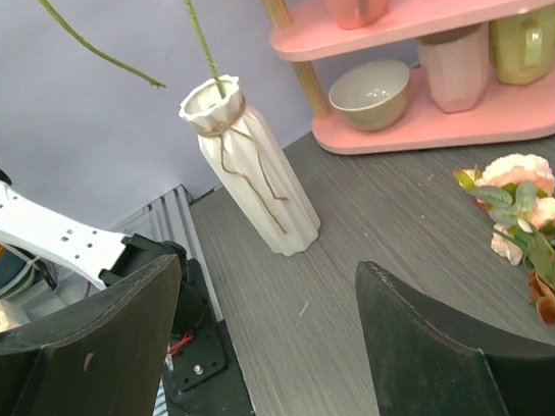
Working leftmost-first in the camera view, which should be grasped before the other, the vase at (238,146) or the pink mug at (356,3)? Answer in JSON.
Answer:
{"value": "the vase"}
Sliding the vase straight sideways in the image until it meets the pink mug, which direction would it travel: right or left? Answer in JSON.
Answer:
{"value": "right"}
